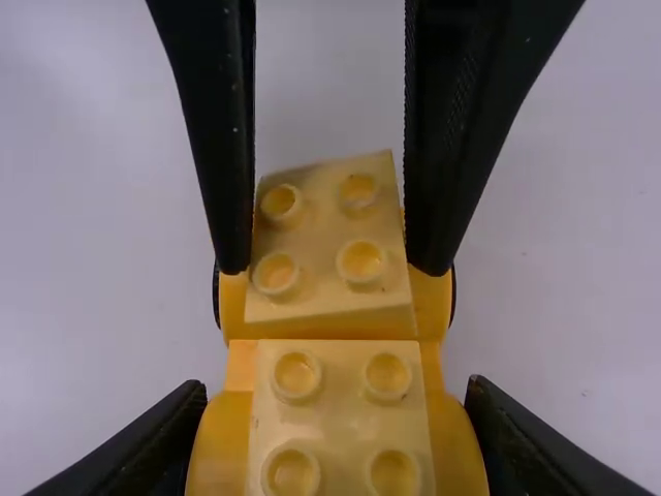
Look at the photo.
Query: Please report how much more distance separates the camera from the point at (305,123) than from the point at (64,436).
Result: The extra depth of the point at (305,123) over the point at (64,436) is 0.063m.
Query: Determine the distance from the point at (94,26) to the point at (64,436).
Result: The point at (94,26) and the point at (64,436) sit about 0.202m from each other.
Query: In this picture, how far from the camera is the point at (427,61)?
Result: From where the picture was taken, the point at (427,61) is about 0.071m away.
Query: Can you tell me which is farther away, the point at (626,454) or the point at (384,256)?
Result: Between the point at (384,256) and the point at (626,454), the one that lies farther from the camera is the point at (626,454).
